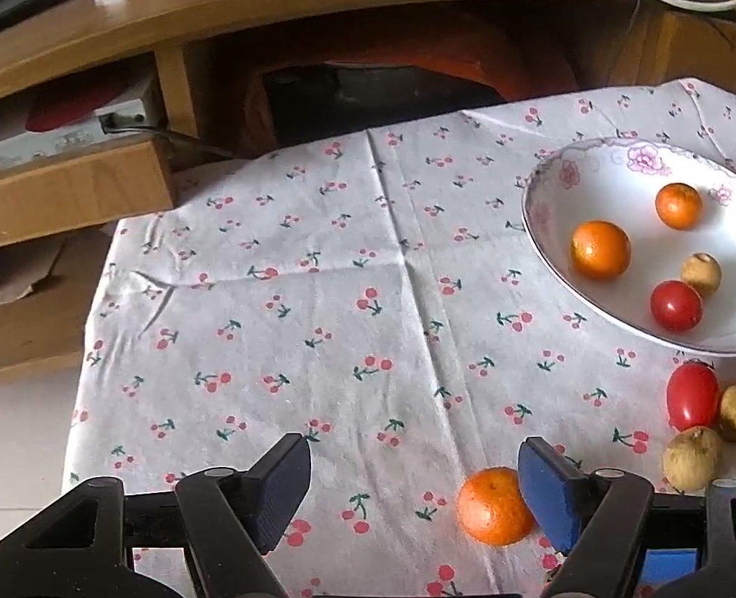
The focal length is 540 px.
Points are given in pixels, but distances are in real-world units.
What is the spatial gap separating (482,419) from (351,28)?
14.38 inches

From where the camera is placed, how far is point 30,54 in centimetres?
28.3

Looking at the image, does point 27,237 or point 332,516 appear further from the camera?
point 27,237

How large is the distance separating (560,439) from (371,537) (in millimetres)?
95

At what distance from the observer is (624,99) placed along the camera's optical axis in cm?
38.8

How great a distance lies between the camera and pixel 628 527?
74 mm

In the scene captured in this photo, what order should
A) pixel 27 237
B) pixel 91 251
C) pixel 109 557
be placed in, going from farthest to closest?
1. pixel 91 251
2. pixel 27 237
3. pixel 109 557

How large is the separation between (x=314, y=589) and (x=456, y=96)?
407mm

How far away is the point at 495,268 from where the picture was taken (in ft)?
0.992

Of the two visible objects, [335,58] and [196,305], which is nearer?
[196,305]

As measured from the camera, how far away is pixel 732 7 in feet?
1.094

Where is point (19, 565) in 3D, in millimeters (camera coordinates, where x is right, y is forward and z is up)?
(-52, 60, -38)

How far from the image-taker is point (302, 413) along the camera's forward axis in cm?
24.5

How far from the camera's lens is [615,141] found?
1.071 feet

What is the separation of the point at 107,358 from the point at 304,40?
1.022 feet

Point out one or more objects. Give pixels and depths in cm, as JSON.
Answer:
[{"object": "cherry-print cloth", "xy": [290, 299], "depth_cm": 29.4}, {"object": "small orange", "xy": [493, 516], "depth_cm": 18.3}]

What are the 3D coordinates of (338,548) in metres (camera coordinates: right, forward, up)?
(-0.013, 0.200, -0.100)

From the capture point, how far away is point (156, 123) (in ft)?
1.224
